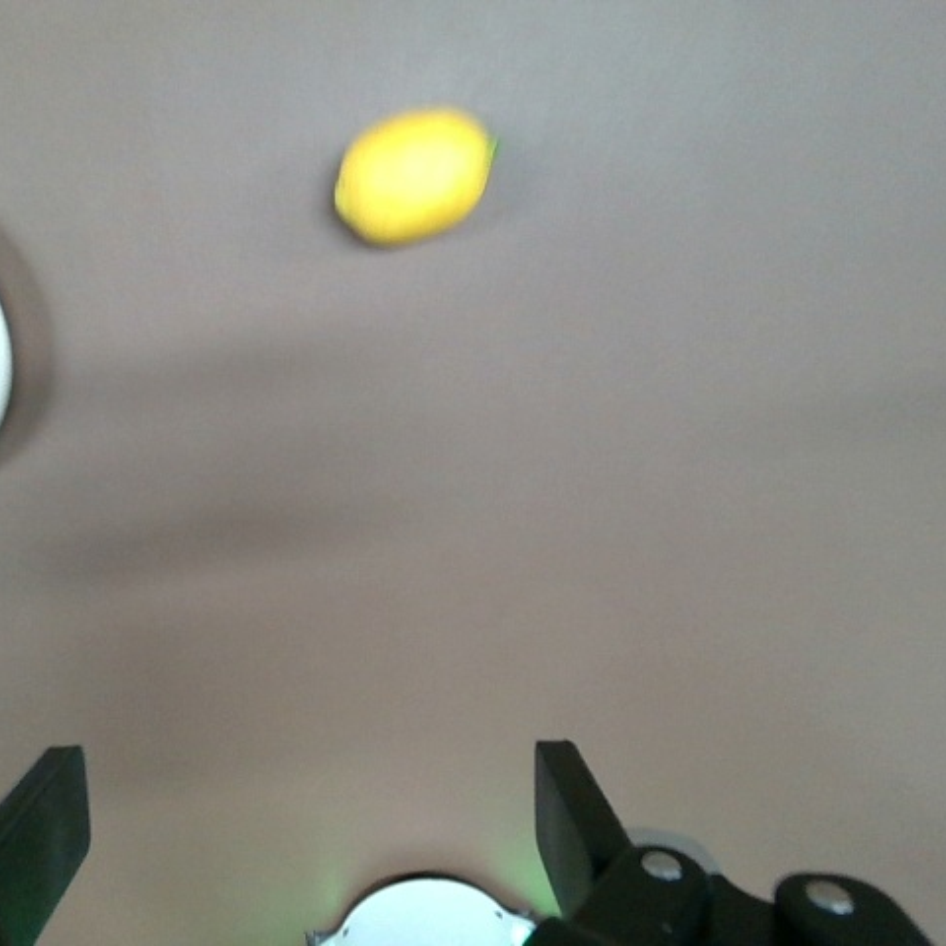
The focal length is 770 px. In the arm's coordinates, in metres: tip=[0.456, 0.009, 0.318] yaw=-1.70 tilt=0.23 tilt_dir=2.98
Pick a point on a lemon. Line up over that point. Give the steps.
Lemon: pixel (412, 176)
Going straight down, the gripper lands at: (342, 388)
Offset right in the image ≈ 0.039 m
Offset up in the image ≈ 0.123 m
Image right, in the arm's axes = (cos(yaw), sin(yaw)) = (cos(-1.70), sin(-1.70)) = (-0.129, -0.992)
Image up, in the arm's axes = (-sin(yaw), cos(yaw)) = (0.992, -0.129)
Move = offset right × image right + offset up × image up = 0.039 × (-0.129, -0.992) + 0.123 × (0.992, -0.129) = (0.117, -0.055) m
New position = tip + move = (0.456, 0.009) + (0.117, -0.055) = (0.573, -0.046) m
Distance to move = √(0.117² + (-0.055)²) = 0.129 m
Already lined up (within 0.02 m)? 0.129 ≥ 0.02, so no
